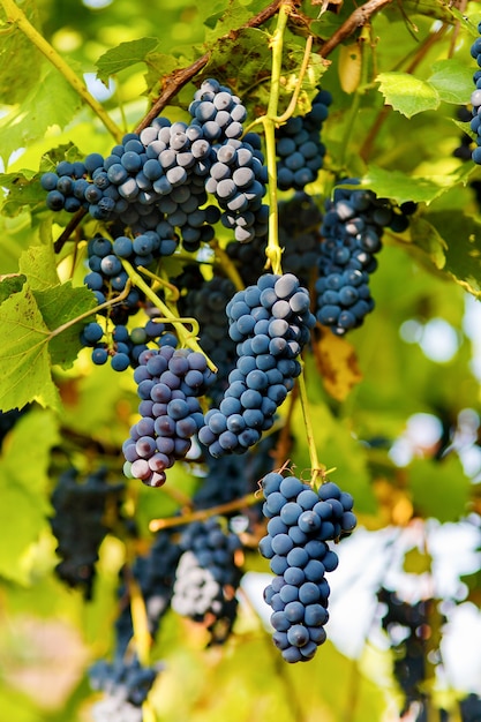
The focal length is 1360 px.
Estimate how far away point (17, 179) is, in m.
1.009
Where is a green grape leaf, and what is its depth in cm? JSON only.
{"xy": [57, 302], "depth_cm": 97.6}
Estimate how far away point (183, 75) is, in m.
0.993
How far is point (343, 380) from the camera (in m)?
1.282
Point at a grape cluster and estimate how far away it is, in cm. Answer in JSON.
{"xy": [172, 179], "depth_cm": 93.2}
